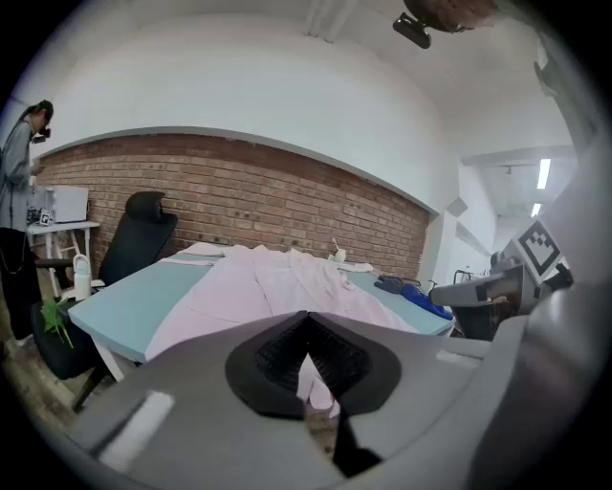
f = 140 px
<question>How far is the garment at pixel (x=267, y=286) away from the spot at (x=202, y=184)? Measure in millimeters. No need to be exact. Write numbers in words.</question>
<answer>eight hundred four millimetres</answer>
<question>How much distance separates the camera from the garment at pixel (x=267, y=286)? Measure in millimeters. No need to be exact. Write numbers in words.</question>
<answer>three hundred ninety-seven millimetres</answer>
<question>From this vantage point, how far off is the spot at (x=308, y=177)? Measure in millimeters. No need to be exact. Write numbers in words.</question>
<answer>nine hundred thirty-four millimetres</answer>
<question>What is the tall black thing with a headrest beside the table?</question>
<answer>It is a black office chair.</answer>
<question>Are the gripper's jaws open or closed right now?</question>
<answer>Partly open</answer>
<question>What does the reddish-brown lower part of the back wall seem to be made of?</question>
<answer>Brick</answer>
